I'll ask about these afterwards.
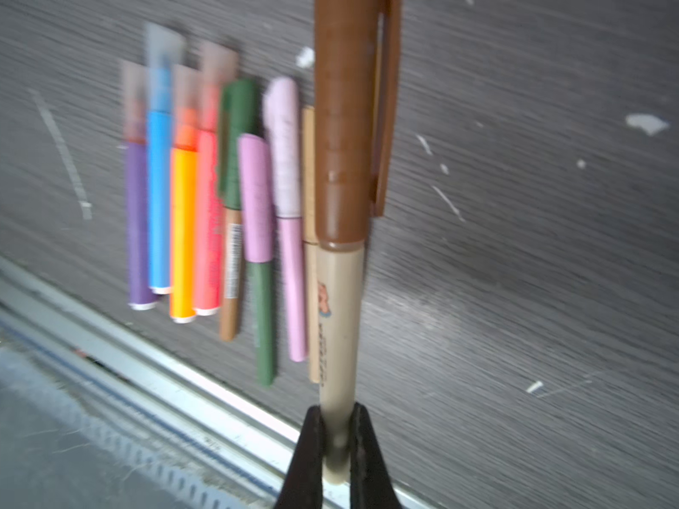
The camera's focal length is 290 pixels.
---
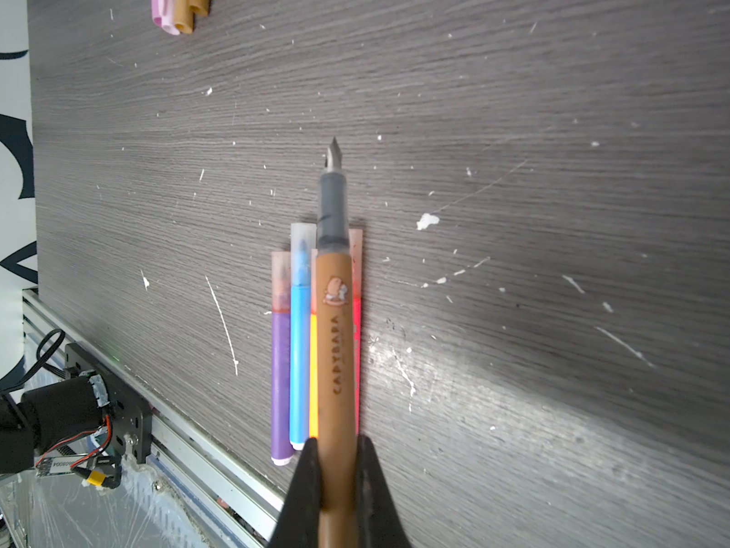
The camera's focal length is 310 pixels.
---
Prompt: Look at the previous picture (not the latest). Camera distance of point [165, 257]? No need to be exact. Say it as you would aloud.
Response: one hundred sixty-seven millimetres

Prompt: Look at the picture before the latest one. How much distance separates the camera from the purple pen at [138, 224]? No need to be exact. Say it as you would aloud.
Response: one hundred sixty-six millimetres

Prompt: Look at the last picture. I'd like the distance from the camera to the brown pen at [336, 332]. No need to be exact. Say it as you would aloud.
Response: seventy-nine millimetres

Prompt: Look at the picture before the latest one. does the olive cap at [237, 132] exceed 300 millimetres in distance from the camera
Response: no

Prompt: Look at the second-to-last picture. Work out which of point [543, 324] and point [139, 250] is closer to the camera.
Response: point [543, 324]

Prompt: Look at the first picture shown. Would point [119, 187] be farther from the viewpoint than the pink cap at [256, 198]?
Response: yes

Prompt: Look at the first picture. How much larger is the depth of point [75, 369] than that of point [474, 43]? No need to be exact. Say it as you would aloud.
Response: one hundred twenty-eight millimetres

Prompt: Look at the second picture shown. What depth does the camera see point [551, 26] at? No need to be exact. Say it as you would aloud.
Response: one hundred twenty-seven millimetres

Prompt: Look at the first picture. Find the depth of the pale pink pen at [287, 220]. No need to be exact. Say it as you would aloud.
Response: one hundred forty-one millimetres

